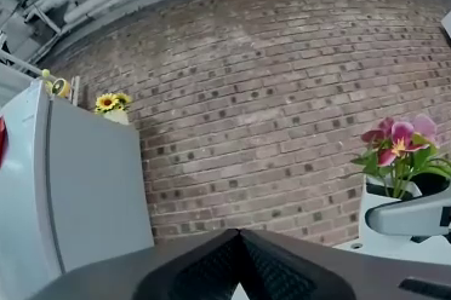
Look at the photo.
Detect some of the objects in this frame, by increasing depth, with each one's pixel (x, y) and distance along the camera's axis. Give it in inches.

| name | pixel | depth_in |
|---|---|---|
| yellow sunflower plant | [107, 102] | 28.0 |
| white flower pot | [118, 116] | 29.4 |

